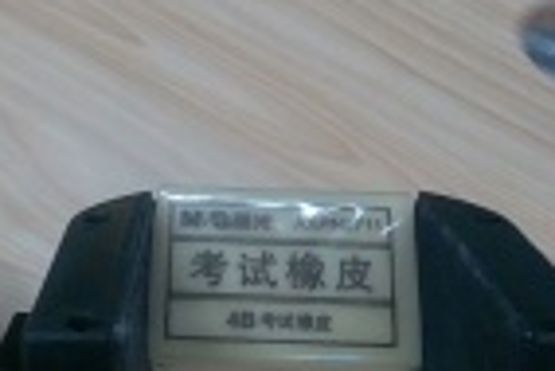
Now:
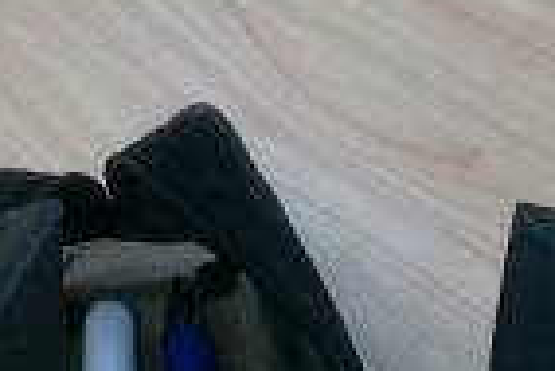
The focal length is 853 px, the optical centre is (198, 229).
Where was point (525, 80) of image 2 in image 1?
[238, 168]
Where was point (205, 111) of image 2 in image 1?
out of view
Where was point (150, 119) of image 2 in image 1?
out of view
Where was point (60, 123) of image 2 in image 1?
out of view
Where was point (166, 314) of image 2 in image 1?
out of view
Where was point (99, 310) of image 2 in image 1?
out of view
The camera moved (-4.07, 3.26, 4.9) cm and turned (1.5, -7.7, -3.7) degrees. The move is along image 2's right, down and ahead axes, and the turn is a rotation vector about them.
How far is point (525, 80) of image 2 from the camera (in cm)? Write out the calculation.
In image 1: (238, 168)
Lens distortion: small
With the camera's turn undone = (238, 168) rotated by (-1.5, 7.7, 3.7) degrees = (357, 196)
Shift in x = 357 − 525 = -168 px
Pixels from centre = 357 − 198 = 159 px
Depth = (focal length × move right − pixels from centre × move ahead) ÷ shift = (853 × (-4.07) − 159 × 4.9) ÷ (-168) = (-3471.71 − 779.1) ÷ (-168) = -4250.81 ÷ (-168) = 25.3 cm
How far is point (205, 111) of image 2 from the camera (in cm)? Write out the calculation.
In image 1: out of view, so can't triangulate
Estimated depth ≈ 17.8 cm
